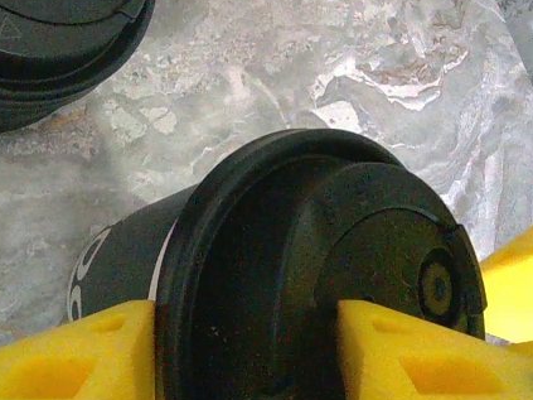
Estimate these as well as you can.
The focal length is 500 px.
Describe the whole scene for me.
A black cup with a black lid sits between two yellow gripper fingers, above a mottled grey surface. Part of another black lidded item shows in the top left corner. There is also something yellow at the right edge.
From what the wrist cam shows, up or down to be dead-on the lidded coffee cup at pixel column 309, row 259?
Up
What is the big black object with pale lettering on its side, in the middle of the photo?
It is a takeaway coffee cup with a plastic lid.
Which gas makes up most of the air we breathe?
Nitrogen makes up most of the air we breathe.
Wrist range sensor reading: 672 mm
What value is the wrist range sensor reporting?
672 mm
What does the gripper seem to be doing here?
It seems to be picking up or placing a black lidded cup.
